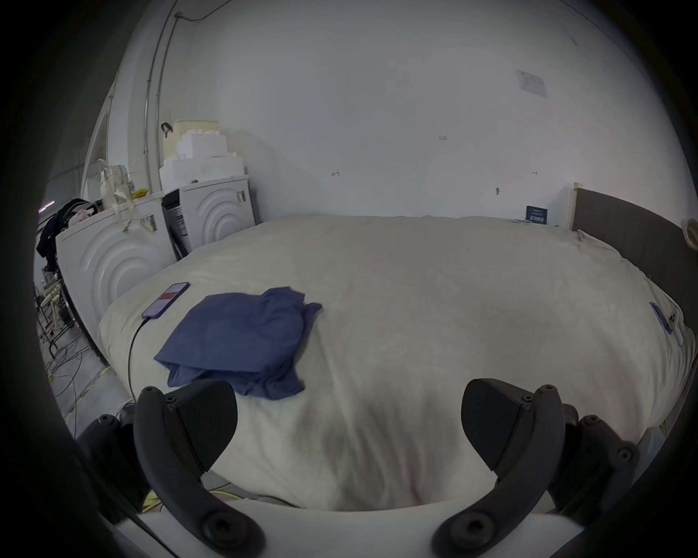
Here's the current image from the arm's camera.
Q1. What is the depth value of pixel (336,307)?
A1. 13.9 in

Q2. What is the depth value of pixel (355,176)?
A2. 44.8 in

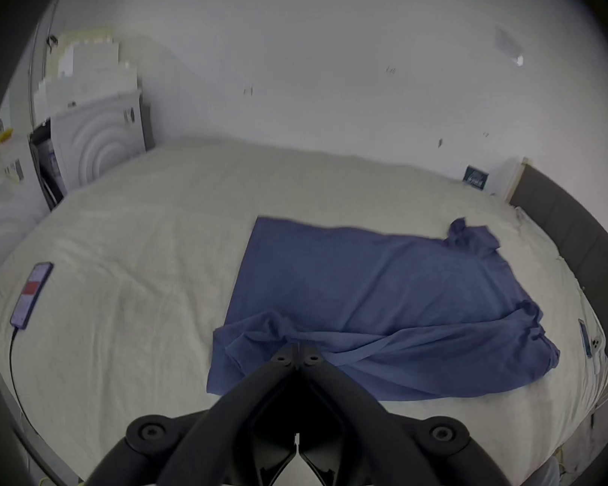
Q3. What is the depth value of pixel (154,295)?
A3. 9.7 in

Q4. What is the depth value of pixel (273,273)?
A4. 12.2 in

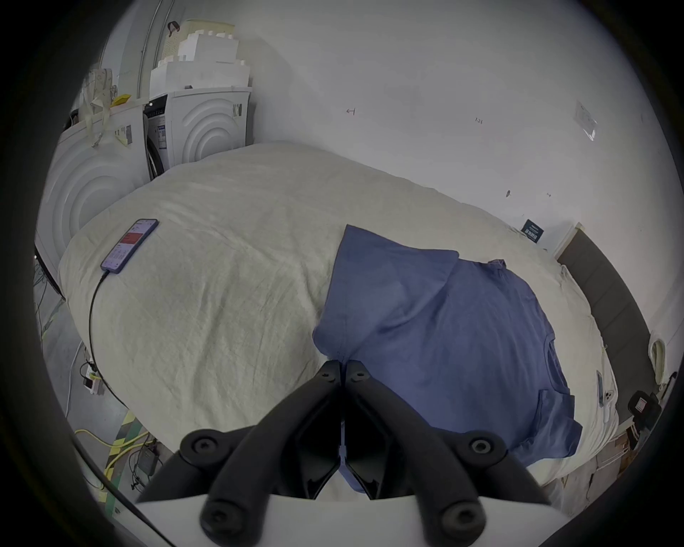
Q5. What is the depth value of pixel (481,204)?
A5. 37.1 in

Q6. What is the depth value of pixel (502,306)?
A6. 14.6 in

